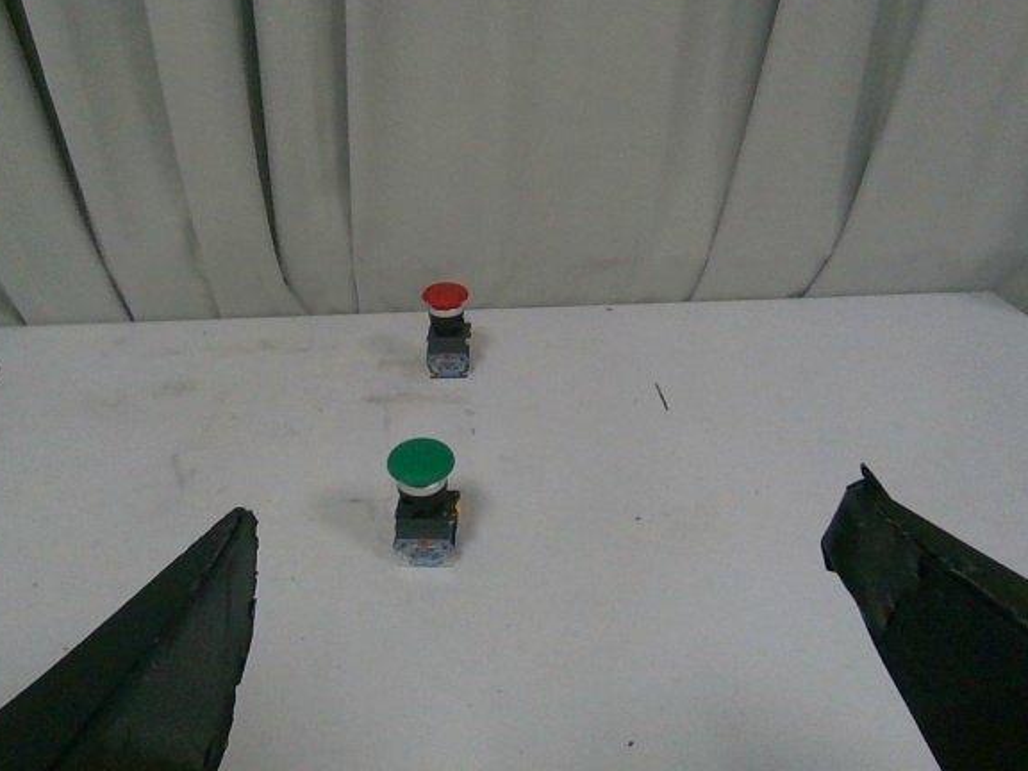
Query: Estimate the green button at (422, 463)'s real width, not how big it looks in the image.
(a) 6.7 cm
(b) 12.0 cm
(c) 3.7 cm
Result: (c) 3.7 cm
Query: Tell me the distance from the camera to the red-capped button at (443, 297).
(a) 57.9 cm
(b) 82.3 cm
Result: (a) 57.9 cm
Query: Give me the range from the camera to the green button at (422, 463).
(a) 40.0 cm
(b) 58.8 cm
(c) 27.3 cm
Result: (a) 40.0 cm
